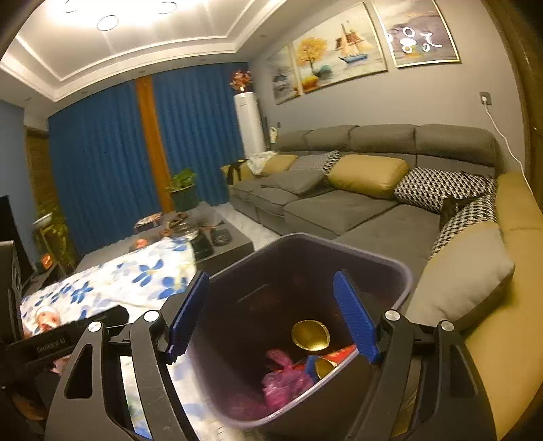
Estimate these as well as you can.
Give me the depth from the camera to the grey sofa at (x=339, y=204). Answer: It's 52.3 in away.
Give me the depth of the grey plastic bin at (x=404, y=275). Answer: It's 6.9 in away.
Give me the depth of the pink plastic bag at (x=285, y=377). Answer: It's 10.4 in away.
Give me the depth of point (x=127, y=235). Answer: It's 107.7 in away.
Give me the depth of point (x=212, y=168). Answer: It's 125.5 in away.
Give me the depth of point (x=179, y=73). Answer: It's 98.6 in away.
